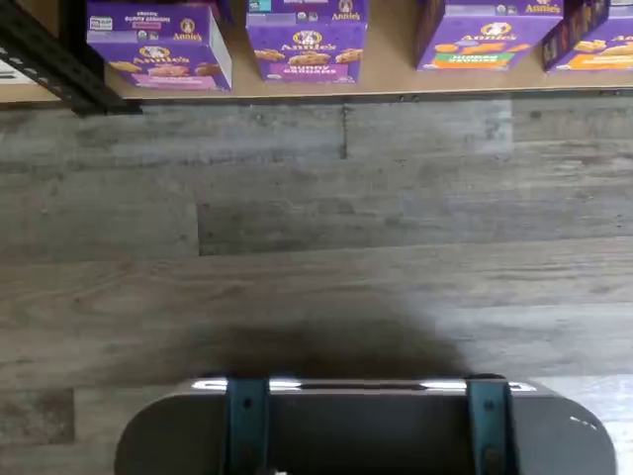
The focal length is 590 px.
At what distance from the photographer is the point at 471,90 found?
2.901ft

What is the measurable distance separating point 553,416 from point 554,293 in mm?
370

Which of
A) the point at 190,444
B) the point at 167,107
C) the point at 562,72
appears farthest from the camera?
the point at 167,107

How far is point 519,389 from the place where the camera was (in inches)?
24.56

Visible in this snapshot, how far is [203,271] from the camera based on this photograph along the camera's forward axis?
0.934 metres

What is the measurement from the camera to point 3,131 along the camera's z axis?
0.945 metres

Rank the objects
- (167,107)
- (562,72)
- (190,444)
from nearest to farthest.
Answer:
(190,444) → (562,72) → (167,107)

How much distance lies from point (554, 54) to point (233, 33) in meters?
0.459

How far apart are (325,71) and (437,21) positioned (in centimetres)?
17.4

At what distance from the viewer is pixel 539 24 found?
703 millimetres

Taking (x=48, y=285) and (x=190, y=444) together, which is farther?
(x=48, y=285)

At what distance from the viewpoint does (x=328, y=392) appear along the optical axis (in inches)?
23.66

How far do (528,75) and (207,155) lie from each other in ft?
1.644

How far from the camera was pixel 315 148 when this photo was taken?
94.4 cm

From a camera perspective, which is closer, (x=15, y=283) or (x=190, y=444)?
(x=190, y=444)

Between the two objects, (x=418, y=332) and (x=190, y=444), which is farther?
(x=418, y=332)

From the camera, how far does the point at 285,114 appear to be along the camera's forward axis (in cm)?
94.8

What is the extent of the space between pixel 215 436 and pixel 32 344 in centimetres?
48.3

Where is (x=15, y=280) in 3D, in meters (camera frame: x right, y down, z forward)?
(-0.481, 0.050, 0.932)

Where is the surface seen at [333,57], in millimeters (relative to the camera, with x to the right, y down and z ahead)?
(11, -246, 773)

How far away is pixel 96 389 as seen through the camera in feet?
3.026

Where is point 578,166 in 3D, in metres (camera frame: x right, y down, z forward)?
(0.398, -0.128, 0.945)

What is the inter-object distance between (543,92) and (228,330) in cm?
62.1
